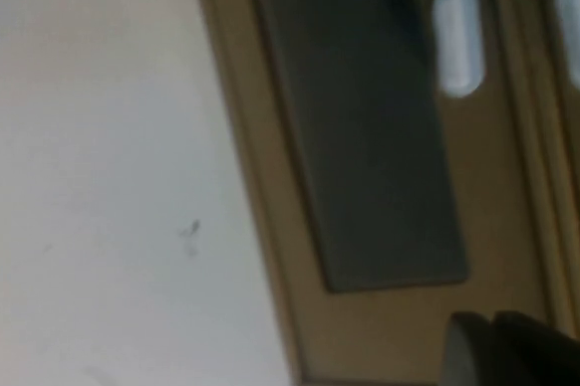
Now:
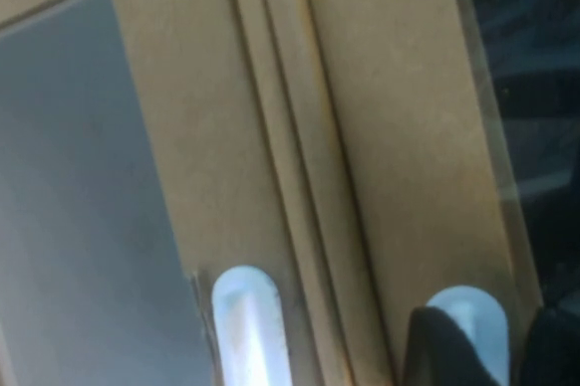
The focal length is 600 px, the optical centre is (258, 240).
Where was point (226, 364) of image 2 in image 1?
[447, 82]
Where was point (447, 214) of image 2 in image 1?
out of view
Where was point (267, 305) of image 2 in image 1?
[471, 45]
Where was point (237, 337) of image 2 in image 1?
[453, 65]
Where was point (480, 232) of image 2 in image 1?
out of view
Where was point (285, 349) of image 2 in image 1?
[482, 70]
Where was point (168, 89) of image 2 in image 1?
out of view
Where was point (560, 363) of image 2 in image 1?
on the gripper
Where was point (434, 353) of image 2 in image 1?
on the gripper
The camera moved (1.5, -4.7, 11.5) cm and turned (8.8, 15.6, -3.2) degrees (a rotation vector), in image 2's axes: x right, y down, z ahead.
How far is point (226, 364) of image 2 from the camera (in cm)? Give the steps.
Same point in image 1: (447, 82)
Lens distortion: small
Corrected for the turn = (447, 82) rotated by (-8.8, -15.6, 3.2) degrees = (280, 188)
Parallax in y = 188 - 364 = -176 px
Pixels from centre = 188 - 240 = -52 px
Depth = (focal length × move down - pixels from centre × move ahead) / parallax = (600 × (-4.7) - (-52) × 11.5) / (-176) = (-2820 - (-598)) / (-176) = -2222 / (-176) = 12.6 cm
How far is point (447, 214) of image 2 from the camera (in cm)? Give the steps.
Same point in image 1: out of view, so can't triangulate
Depth by eye ≈ 11.8 cm
